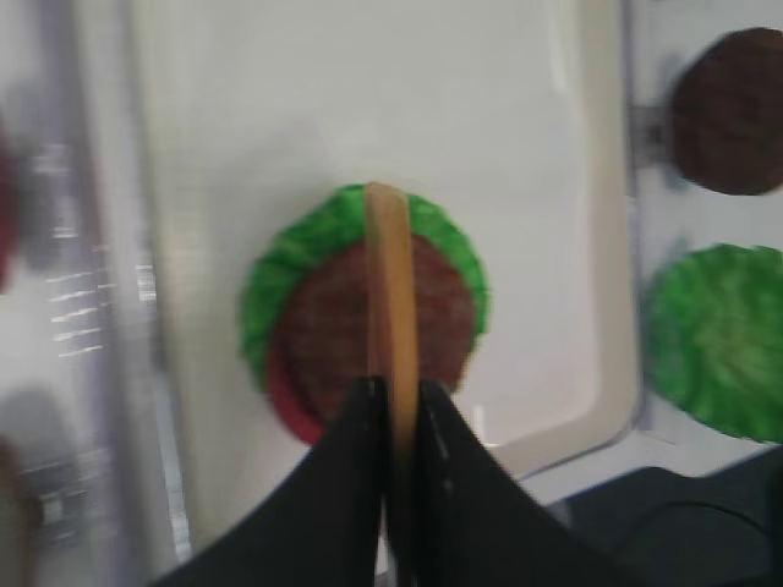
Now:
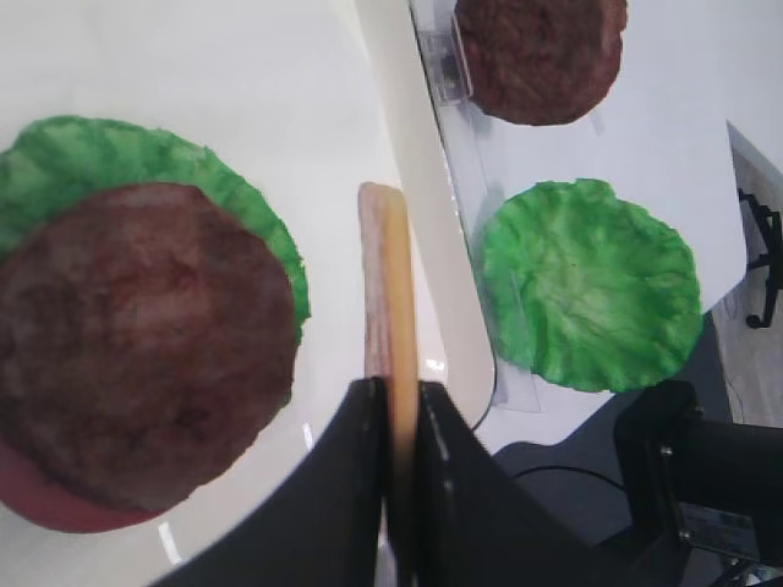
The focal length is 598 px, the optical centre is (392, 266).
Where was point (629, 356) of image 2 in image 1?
[776, 412]
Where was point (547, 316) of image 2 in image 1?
[704, 361]
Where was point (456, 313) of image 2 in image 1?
[615, 345]
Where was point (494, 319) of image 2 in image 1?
[652, 356]
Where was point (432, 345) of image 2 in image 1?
[589, 366]
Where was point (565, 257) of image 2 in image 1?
[731, 312]
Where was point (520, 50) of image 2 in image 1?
[719, 129]
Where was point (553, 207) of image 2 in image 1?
[728, 267]
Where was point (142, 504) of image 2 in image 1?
hidden
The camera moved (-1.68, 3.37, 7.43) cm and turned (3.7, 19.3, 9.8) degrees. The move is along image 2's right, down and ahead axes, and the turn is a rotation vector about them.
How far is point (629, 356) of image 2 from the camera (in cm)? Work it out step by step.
Same point in image 1: (776, 412)
Lens distortion: small
Without the rotation = (776, 412) rotated by (-3.7, -19.3, -9.8) degrees = (557, 386)
Disparity in x = 557 - 629 = -72 px
Pixels from centre = 557 - 392 = 165 px
Depth = (focal length * move right - pixels from centre * move ahead) / disparity = (598 * (-1.68) - 165 * 7.43) / (-72) = (-1004.64 - 1225.95) / (-72) = -2230.59 / (-72) = 31.0 cm
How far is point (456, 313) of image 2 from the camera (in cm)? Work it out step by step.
Same point in image 1: (615, 345)
Lens distortion: small
Without the rotation = (615, 345) rotated by (-3.7, -19.3, -9.8) degrees = (418, 358)
Disparity in y = 358 - 313 = 45 px
Pixels from centre = 358 - 266 = 92 px
Depth = (focal length * move down - pixels from centre * move ahead) / disparity = (598 * 3.37 - 92 * 7.43) / 45 = (2015.26 - 683.56) / 45 = 1331.7 / 45 = 29.6 cm
